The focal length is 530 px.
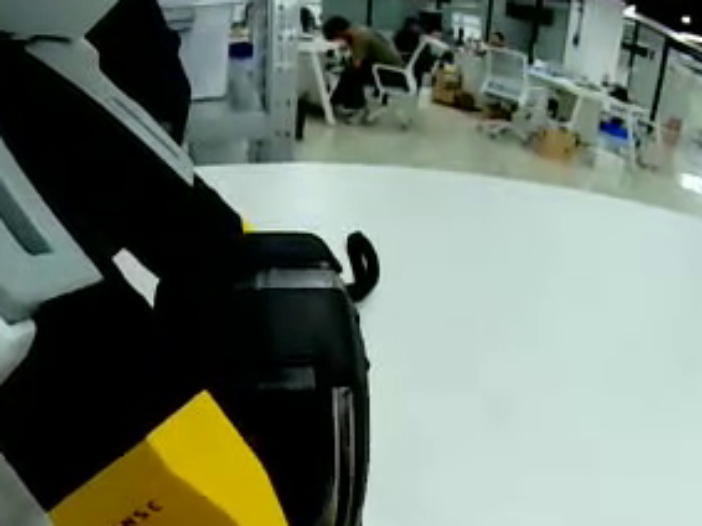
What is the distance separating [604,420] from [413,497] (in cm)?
10.7

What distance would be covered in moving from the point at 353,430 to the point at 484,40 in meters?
5.920

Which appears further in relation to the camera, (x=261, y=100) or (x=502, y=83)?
(x=502, y=83)

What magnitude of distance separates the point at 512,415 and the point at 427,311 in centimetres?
8.1

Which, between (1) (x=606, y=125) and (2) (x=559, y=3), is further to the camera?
(2) (x=559, y=3)

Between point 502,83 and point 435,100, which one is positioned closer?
point 502,83

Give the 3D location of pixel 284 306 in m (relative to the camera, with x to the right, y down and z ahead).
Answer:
(-0.013, 0.008, 0.100)

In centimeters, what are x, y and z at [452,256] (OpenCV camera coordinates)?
(6.6, -0.6, 34.0)

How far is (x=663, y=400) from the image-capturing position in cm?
23.2

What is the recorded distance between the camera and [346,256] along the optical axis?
323 mm

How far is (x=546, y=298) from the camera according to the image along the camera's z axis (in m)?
0.307

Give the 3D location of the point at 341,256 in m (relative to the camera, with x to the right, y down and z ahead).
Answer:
(-0.006, -0.004, 0.322)

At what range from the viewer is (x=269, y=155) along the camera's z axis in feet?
3.109

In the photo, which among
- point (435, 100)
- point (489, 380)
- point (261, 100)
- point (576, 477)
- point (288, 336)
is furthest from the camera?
point (435, 100)

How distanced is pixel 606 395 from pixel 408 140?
12.813ft

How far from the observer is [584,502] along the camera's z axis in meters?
0.167

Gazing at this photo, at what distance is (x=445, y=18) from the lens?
5366mm

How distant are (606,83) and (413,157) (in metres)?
2.995

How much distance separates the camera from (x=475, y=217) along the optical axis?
1.382ft

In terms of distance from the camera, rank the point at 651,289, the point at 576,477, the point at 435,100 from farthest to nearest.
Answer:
the point at 435,100 → the point at 651,289 → the point at 576,477

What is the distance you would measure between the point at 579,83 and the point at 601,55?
3.015 ft

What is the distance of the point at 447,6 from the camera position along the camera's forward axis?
5418mm

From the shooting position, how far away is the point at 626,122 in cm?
440.4
